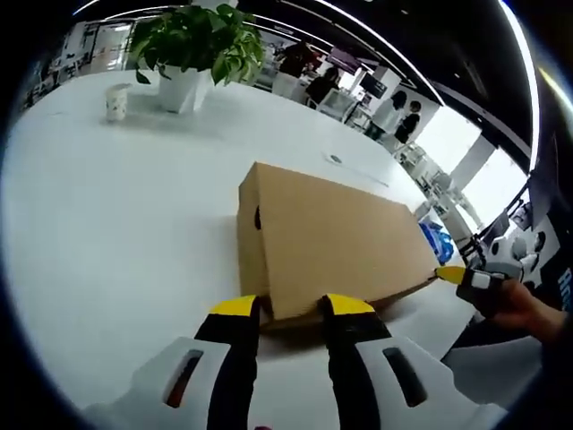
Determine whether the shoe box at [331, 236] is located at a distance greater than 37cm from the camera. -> no
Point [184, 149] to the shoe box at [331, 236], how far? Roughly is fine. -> 31cm
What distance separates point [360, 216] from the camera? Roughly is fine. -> 20cm
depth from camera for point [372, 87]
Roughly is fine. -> 297cm
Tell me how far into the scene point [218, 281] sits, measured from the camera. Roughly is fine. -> 19cm
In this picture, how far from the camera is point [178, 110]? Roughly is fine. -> 36cm
